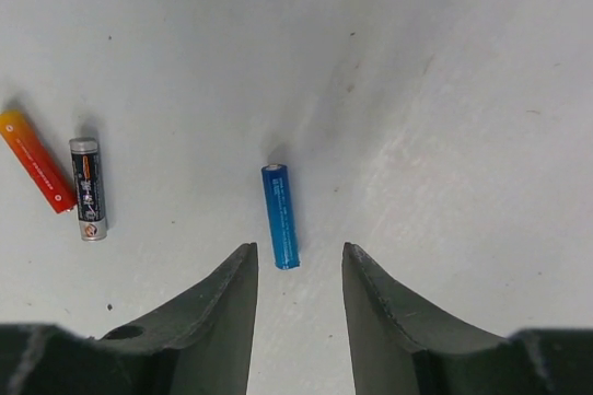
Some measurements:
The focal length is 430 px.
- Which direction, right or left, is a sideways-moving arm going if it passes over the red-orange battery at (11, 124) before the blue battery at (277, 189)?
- right
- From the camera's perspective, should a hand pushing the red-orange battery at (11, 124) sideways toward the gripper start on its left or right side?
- left
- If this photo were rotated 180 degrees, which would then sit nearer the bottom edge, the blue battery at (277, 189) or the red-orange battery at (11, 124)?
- the red-orange battery
